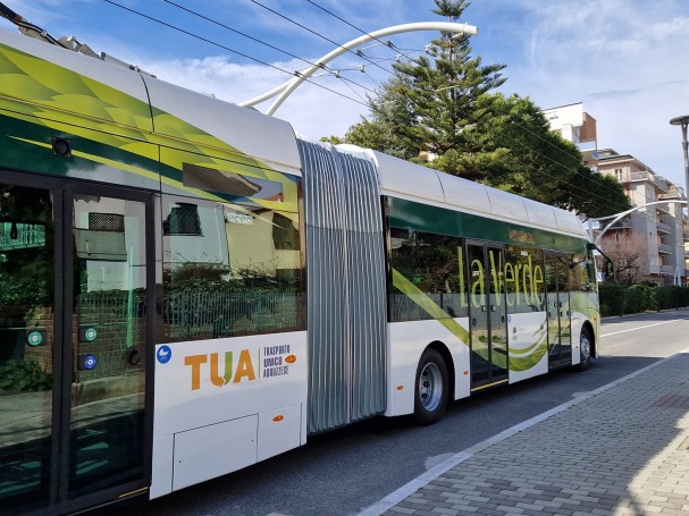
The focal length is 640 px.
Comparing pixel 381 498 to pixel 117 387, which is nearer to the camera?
pixel 117 387

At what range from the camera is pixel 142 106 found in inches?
195

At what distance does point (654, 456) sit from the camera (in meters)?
6.84

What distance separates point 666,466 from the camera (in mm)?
6440

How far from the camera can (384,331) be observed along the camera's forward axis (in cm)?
774

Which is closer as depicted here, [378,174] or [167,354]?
[167,354]

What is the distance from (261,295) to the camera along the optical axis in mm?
5946

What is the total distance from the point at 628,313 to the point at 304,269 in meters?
42.6

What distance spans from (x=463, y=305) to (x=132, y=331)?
5.74 meters

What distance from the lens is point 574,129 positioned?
7063 centimetres

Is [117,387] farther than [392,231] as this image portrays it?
No

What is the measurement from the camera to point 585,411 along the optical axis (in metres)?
9.32

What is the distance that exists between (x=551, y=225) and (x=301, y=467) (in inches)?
320

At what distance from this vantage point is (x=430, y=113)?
35.0 m

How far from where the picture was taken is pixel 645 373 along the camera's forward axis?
44.7 feet

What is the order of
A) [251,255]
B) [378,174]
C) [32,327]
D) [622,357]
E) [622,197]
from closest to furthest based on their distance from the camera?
[32,327]
[251,255]
[378,174]
[622,357]
[622,197]

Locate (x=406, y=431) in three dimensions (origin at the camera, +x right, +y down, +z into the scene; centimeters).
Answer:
(82, 226, 843)

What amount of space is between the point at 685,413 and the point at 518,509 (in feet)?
17.7

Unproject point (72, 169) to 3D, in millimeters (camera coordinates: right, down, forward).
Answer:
(-1879, -611, 4387)

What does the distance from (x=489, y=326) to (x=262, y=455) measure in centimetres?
527

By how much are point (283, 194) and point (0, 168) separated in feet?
9.22

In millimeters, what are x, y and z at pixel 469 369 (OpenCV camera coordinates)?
(1843, 1639, 9530)

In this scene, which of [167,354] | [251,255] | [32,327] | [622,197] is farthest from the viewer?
[622,197]
